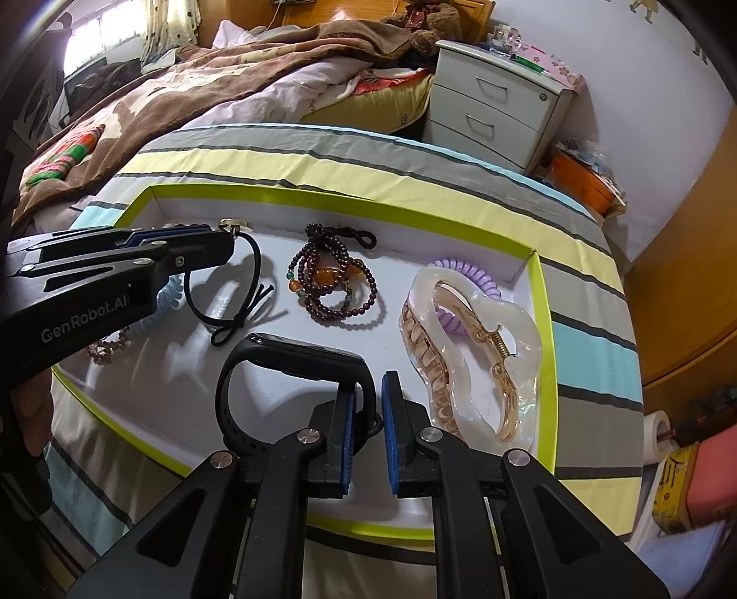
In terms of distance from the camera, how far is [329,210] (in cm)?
15.7

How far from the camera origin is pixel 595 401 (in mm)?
132

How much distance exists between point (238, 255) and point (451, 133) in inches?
35.37

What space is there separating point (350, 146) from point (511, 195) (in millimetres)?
158

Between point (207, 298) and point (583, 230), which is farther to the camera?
point (583, 230)

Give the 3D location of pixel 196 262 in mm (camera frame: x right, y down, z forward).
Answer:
(-80, -22, 115)

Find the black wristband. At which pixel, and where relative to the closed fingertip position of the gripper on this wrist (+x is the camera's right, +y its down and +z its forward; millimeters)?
[295, 348], offset (-27, -22, -29)

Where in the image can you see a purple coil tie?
(461,270)

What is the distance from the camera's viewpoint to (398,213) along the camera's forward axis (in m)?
0.151

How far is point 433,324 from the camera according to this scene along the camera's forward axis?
109mm

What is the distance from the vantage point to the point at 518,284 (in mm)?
159

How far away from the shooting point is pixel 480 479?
63 millimetres

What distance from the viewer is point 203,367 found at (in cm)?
12.6

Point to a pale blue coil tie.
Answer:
(168, 295)

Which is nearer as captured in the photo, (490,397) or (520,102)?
(490,397)

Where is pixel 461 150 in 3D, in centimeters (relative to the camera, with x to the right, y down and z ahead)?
(31.7, -52.9, 79.9)

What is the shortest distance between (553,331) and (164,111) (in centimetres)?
77.6

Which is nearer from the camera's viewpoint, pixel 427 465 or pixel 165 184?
pixel 427 465

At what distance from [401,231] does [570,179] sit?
1.008m

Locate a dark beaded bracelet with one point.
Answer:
(332, 281)

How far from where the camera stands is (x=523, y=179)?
9.58 inches
